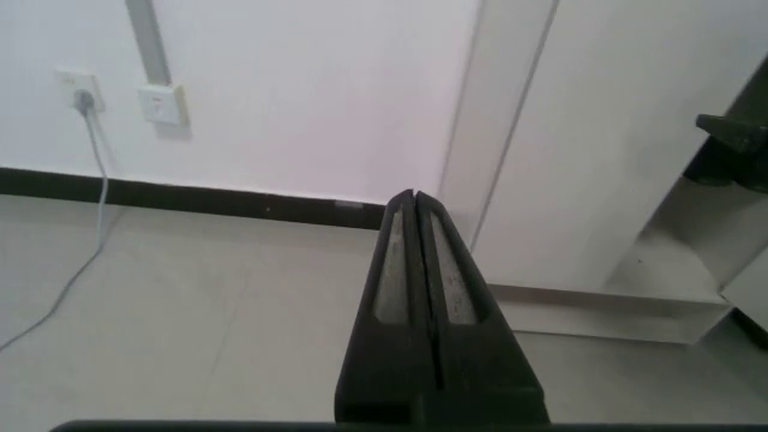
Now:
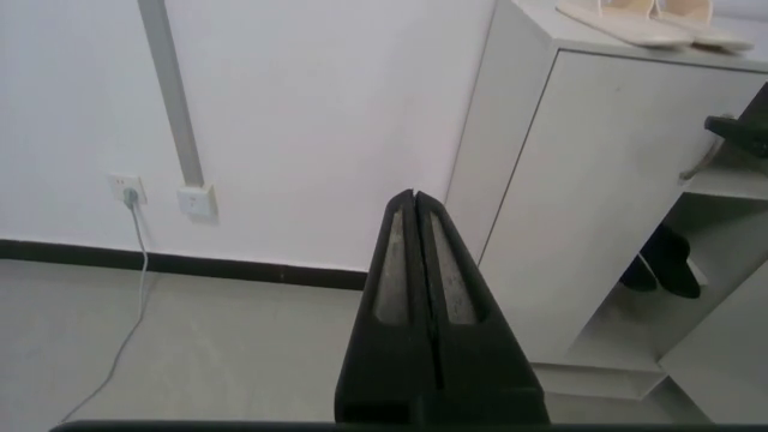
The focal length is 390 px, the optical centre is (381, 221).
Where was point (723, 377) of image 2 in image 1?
out of view
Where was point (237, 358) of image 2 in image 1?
[211, 295]
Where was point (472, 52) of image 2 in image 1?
out of view
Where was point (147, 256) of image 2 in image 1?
[107, 183]
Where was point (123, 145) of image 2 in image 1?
[69, 27]
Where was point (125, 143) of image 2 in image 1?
[72, 24]
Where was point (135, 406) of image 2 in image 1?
[80, 346]
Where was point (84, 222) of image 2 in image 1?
[30, 139]
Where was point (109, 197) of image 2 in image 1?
[58, 103]
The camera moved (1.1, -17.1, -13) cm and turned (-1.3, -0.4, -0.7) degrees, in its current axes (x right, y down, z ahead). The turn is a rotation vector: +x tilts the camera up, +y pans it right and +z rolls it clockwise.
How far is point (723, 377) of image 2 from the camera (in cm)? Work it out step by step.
Match in image 1: out of view, so can't triangulate
Depth: about 61.8 cm
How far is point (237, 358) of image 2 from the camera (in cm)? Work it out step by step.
Match in image 1: (211, 295)
Lens distortion: small
Corrected for the turn = (211, 295) rotated by (1.3, 0.4, 0.7) degrees = (214, 284)
Shift in y = 284 - 358 = -74 px
Pixels from centre = 284 - 221 = 63 px
Depth = (focal length * move down - pixels from centre * move ahead) / shift = (390 * (-17.1) - 63 * (-13)) / (-74) = (-6669 - (-819)) / (-74) = -5850 / (-74) = 79.1 cm
